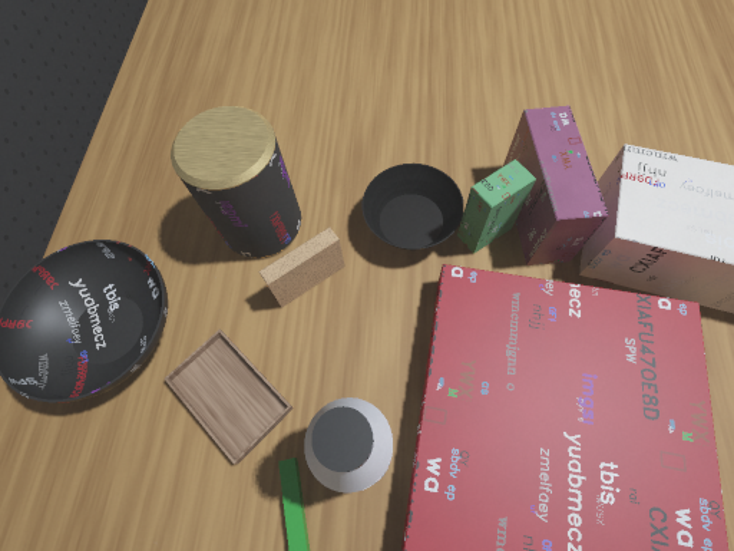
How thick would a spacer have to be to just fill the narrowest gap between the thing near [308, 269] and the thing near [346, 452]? ~10.4 centimeters.
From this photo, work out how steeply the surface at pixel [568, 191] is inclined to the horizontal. ~0°.
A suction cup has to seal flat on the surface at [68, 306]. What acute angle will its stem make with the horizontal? ~59°.
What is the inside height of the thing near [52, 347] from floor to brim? ~3.7 centimeters.
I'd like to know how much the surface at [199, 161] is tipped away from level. ~0°.
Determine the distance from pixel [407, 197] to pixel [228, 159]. ~16.7 centimeters.
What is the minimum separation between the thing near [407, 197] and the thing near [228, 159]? ~5.7 centimeters.
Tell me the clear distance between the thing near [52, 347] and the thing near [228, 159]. ~5.4 centimeters.
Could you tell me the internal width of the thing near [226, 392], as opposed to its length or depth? ~5.1 centimeters.
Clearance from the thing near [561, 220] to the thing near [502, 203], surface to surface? ~0.5 centimeters.
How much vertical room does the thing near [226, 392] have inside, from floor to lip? ~0.8 centimeters.
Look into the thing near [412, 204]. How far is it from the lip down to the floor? ~2.6 centimeters.
